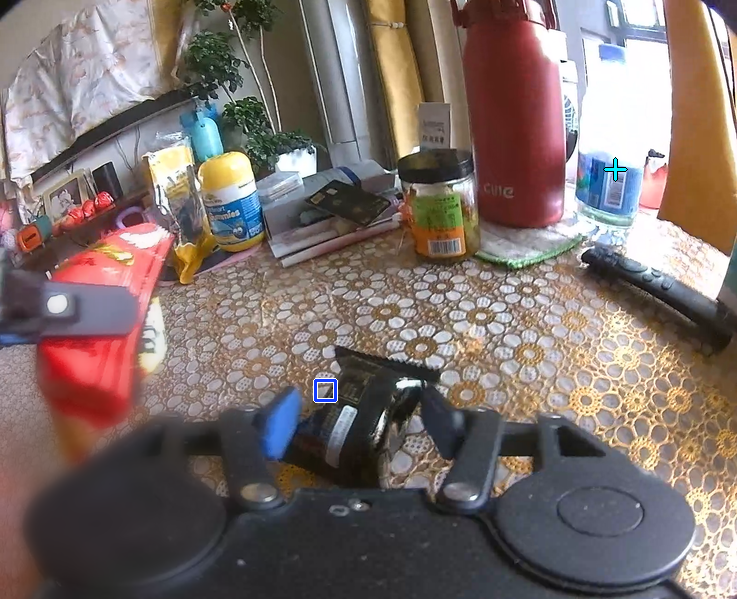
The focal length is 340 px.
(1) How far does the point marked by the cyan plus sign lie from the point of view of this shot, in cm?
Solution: roughly 21.1 cm
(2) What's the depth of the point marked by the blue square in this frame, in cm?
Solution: roughly 18.9 cm
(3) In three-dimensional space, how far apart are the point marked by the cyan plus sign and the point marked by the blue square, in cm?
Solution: roughly 28.4 cm
